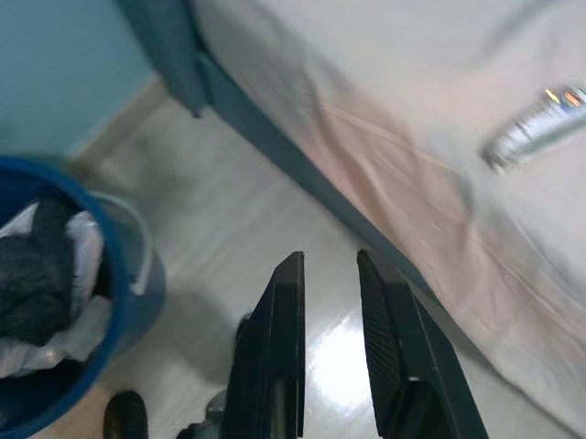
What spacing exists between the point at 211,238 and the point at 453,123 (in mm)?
499

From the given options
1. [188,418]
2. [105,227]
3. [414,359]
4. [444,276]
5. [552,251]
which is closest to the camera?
[414,359]

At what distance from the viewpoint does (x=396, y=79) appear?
30.7cm

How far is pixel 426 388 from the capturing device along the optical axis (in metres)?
0.066

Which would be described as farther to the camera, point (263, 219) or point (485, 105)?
point (263, 219)

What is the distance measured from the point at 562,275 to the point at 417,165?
139 mm

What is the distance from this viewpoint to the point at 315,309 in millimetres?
678

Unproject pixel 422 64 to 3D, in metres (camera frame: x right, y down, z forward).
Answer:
(0.108, -0.128, 0.311)

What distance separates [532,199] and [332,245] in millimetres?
431

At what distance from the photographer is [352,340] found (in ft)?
2.197

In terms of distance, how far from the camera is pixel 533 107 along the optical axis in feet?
0.993

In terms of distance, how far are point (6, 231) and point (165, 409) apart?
0.374m

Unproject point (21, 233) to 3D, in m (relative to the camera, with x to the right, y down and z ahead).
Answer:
(-0.346, 0.023, 0.464)

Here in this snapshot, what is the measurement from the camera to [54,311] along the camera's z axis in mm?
460

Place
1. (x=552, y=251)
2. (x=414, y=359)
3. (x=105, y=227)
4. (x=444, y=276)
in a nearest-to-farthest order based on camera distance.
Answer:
1. (x=414, y=359)
2. (x=552, y=251)
3. (x=444, y=276)
4. (x=105, y=227)

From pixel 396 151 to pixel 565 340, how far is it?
211 millimetres

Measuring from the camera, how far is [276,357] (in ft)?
0.227

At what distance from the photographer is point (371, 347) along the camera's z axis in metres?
0.087

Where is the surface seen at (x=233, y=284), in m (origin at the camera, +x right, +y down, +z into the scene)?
(-0.112, 0.127, 0.674)

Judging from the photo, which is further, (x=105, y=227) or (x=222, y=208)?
(x=222, y=208)

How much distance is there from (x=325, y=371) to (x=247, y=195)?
13.93 inches

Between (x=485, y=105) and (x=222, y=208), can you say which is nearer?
(x=485, y=105)

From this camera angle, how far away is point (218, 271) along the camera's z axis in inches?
26.69
